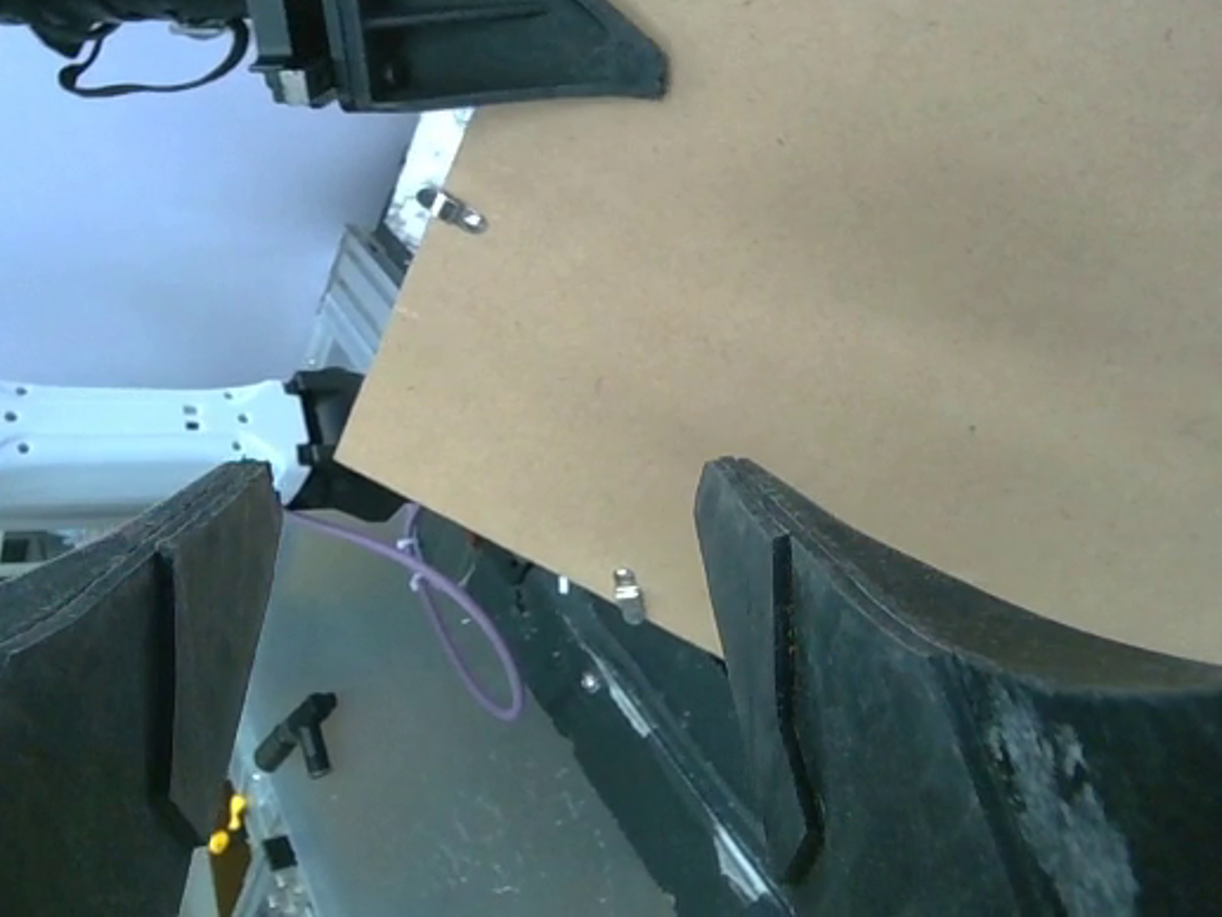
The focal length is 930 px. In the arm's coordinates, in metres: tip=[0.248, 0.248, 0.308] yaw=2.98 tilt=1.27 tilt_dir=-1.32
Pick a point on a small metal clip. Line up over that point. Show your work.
Small metal clip: pixel (627, 592)
Where the gripper would land: (1163, 499)
Gap right in the picture ≈ -0.101 m
Gap up in the picture ≈ -0.028 m
Picture right, in the arm's axes = (cos(yaw), sin(yaw)) = (cos(2.98), sin(2.98)) = (-0.987, 0.161)
Picture up, in the arm's axes = (-sin(yaw), cos(yaw)) = (-0.161, -0.987)
Move = gap right × picture right + gap up × picture up = -0.101 × (-0.987, 0.161) + (-0.028) × (-0.161, -0.987) = (0.104, 0.011) m
Target = tip + move = (0.248, 0.248) + (0.104, 0.011) = (0.352, 0.259) m
Distance to move = √(0.104² + 0.011²) = 0.105 m
Already lined up (within 0.02 m)? 0.105 ≥ 0.02, so no
